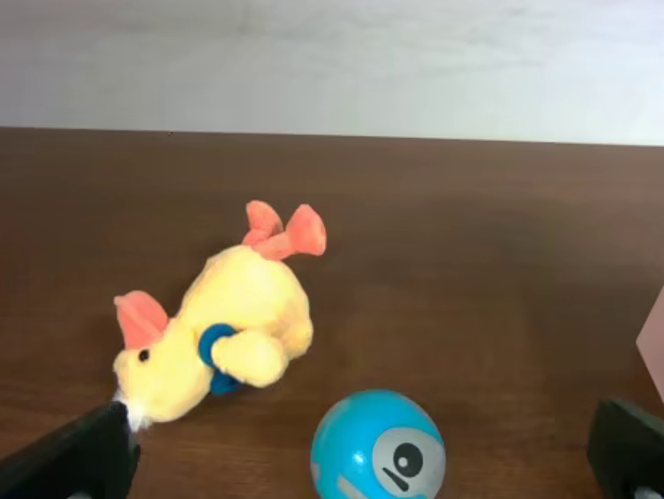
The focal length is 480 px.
what depth is the spot at (499, 51) at
Roughly is fine. Reply in plain English.
Answer:
About 53 centimetres from the camera.
Quick one: how much further out is the spot at (423, 104) than the spot at (426, 387)? Roughly is fine. Reply in plain English.
Answer:
The spot at (423, 104) is 29 centimetres farther back.
Estimate the true distance between the spot at (426, 387) and the spot at (423, 104). Roughly is fine. Reply in plain English.
Answer:
~39 centimetres
